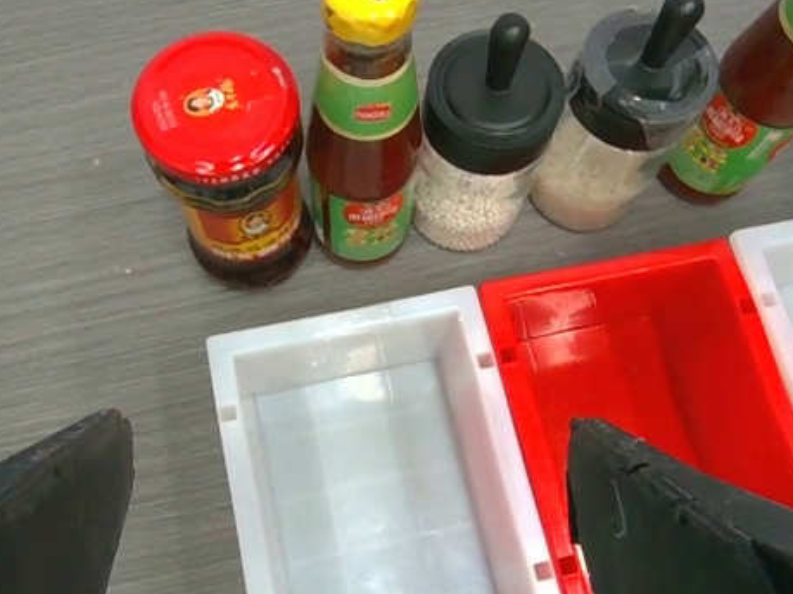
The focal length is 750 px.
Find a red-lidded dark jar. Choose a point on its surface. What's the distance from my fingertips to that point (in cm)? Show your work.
Where the fingertips would meet: at (348, 429), depth ≈ 14.9 cm
Red-lidded dark jar: at (216, 94), depth ≈ 29.0 cm
Ahead = object depth - fingertip depth = 29.0 - 14.9 = 14.1 cm
Right of the fingertips ≈ -5.4 cm
Down from the fingertips ≈ -11.4 cm
Distance = √(ahead² + right² + down²) = √(14.1² + (-5.4)² + (-11.4)²) = 18.9 cm
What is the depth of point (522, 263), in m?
0.42
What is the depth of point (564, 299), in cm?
34.7
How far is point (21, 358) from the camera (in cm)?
39.7
